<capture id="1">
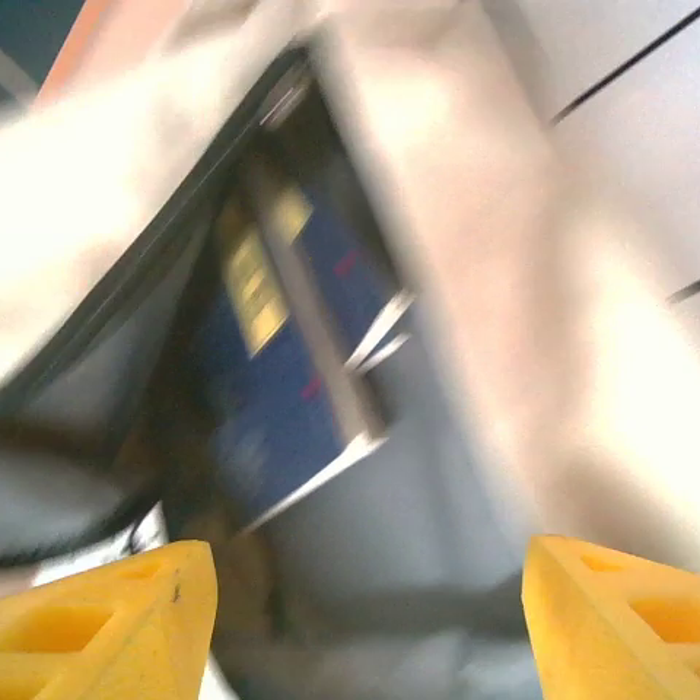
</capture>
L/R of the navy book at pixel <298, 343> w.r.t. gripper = Left.
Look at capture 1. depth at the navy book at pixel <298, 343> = 30.2 cm.
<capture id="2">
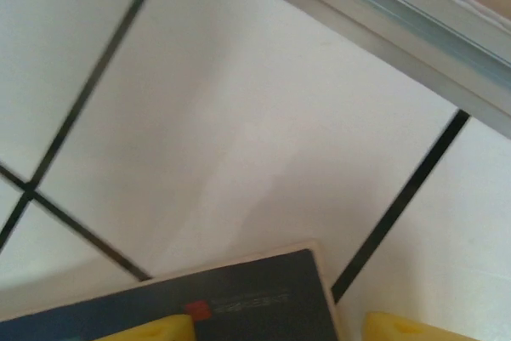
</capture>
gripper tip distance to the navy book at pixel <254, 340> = 1.0 cm.
